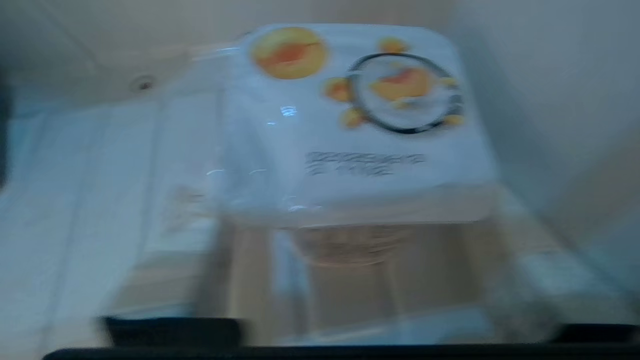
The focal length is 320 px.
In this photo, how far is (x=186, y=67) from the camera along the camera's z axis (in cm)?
18.5

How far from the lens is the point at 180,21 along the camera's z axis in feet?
0.579

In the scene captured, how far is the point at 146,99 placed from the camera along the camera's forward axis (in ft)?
0.582

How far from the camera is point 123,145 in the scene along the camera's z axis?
162 mm

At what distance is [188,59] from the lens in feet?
0.616

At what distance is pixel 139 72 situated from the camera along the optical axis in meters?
0.184
